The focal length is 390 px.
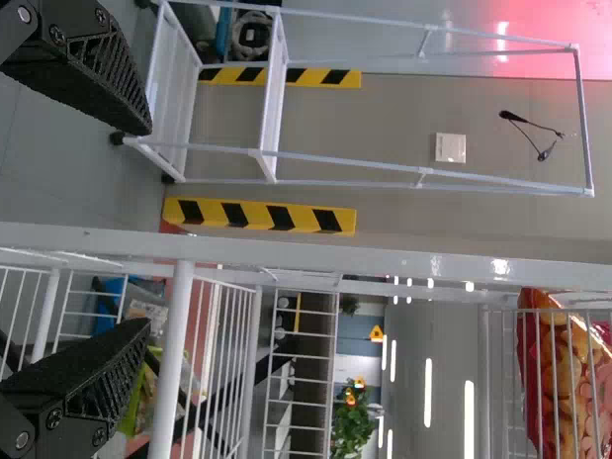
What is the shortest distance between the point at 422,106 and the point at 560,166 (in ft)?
1.922

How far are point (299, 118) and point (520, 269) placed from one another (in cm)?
151.8

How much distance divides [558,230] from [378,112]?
2.739 ft

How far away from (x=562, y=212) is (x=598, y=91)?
22.01 inches

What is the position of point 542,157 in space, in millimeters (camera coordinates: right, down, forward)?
(930, -283, 1520)

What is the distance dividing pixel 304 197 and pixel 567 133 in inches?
42.68

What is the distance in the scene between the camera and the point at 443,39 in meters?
1.692

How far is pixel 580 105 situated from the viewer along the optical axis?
1.555 metres

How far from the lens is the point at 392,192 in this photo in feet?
5.062

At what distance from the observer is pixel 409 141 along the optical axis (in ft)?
5.197

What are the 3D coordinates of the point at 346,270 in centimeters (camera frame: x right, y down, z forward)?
(2.4, 2.4, 23.0)

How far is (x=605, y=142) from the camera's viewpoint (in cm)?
152.3

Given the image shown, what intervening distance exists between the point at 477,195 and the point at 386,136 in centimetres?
42.9

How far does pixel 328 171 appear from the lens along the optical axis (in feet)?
5.196

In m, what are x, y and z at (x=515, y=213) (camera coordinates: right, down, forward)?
(0.805, -0.063, 1.489)

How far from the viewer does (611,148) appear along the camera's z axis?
151.6cm

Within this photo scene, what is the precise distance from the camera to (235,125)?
166.9 centimetres

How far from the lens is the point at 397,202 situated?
153.3 cm
